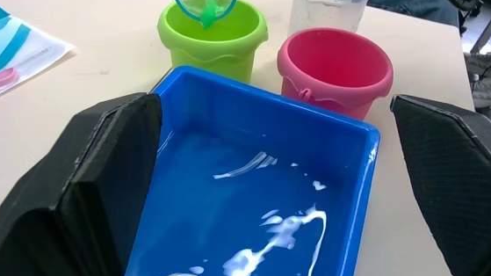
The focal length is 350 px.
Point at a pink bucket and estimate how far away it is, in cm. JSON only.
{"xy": [350, 80], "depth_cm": 39.0}
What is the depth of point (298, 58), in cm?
36.7
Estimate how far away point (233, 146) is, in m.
0.340
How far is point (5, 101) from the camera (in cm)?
39.0
